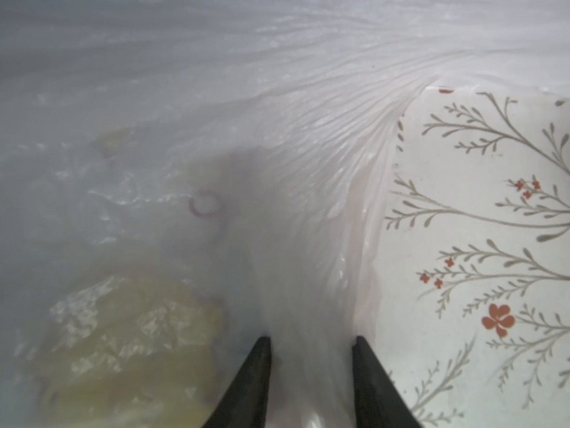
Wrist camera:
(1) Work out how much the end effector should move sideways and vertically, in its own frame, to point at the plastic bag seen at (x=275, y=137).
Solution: 1.4 centimetres left, 6.9 centimetres up.
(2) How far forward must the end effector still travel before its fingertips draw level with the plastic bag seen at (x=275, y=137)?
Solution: About 4.2 centimetres.
